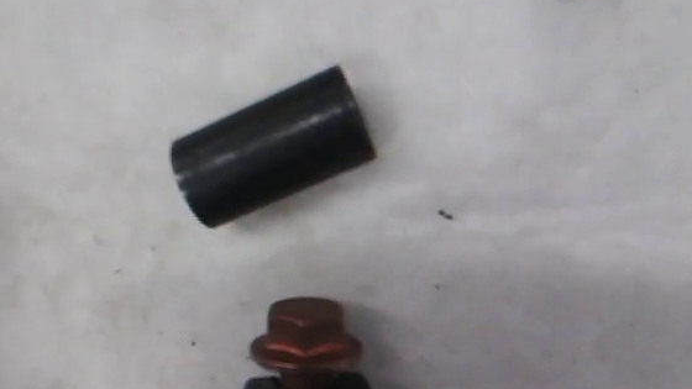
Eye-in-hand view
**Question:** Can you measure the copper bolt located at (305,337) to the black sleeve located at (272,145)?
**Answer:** 3.5 cm

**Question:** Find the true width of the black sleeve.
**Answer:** 1.7 cm

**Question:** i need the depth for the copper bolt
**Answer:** 10.9 cm

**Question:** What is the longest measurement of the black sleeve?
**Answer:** 3.4 cm

